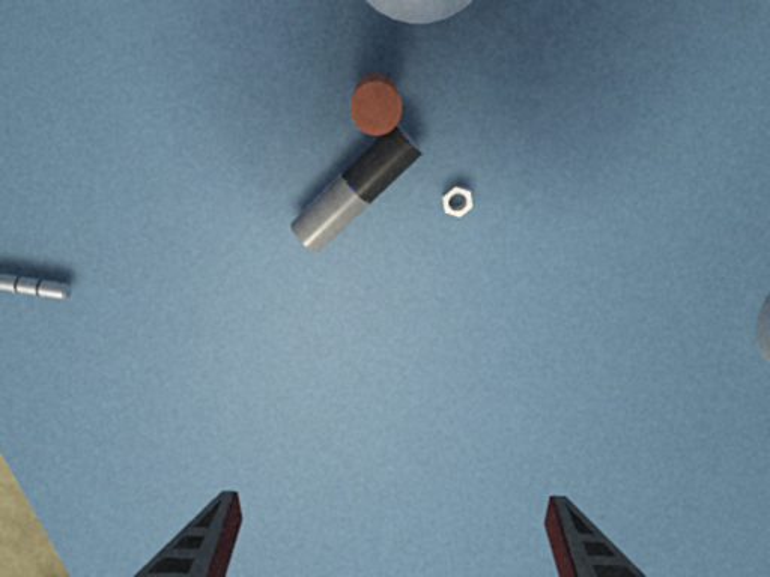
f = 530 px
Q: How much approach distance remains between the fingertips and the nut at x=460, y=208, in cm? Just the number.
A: 9.6
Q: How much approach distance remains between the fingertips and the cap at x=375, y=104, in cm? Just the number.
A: 6.9
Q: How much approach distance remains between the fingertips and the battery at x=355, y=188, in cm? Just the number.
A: 8.3
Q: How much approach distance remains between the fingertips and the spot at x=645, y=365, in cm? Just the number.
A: 10.0
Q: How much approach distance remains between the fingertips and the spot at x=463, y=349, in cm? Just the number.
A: 9.8
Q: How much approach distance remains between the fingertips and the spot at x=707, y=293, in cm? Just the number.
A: 10.2
